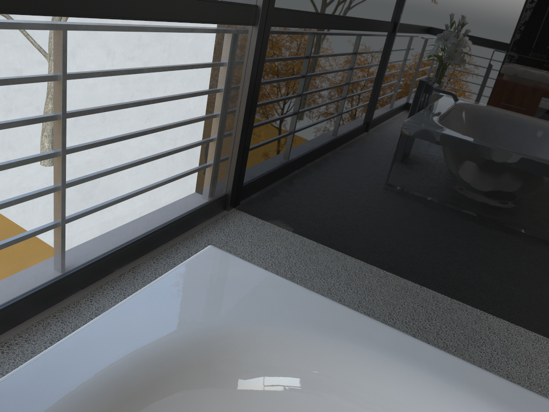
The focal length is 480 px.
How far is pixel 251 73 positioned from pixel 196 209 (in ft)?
2.39

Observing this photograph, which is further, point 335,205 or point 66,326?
point 335,205

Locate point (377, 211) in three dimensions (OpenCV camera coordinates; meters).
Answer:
(0.50, 0.05, 2.32)

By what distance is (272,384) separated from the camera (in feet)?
3.30

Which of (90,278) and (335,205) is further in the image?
(335,205)

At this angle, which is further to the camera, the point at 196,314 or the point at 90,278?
the point at 90,278

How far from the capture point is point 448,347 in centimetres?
193

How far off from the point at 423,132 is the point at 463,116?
7.0 inches

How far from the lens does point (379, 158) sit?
2236mm

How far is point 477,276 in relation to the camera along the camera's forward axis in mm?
2184

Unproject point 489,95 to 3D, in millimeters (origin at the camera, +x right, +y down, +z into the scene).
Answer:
(880, -432, 1949)

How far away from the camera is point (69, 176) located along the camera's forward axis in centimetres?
297

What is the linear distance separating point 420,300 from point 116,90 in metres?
2.31

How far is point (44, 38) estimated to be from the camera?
8.86 feet

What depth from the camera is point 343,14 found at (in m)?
2.12

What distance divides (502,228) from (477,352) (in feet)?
1.78

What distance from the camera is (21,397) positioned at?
30.4 inches

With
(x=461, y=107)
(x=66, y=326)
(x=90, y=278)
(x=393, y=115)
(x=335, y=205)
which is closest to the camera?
(x=66, y=326)

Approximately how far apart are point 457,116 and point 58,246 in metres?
3.62

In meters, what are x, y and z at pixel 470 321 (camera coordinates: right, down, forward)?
(0.88, 0.54, 2.13)

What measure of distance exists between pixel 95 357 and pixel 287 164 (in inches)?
67.4

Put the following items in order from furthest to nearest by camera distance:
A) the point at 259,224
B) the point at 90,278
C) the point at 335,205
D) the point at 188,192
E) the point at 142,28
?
the point at 142,28
the point at 188,192
the point at 259,224
the point at 335,205
the point at 90,278

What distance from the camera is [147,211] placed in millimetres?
3549
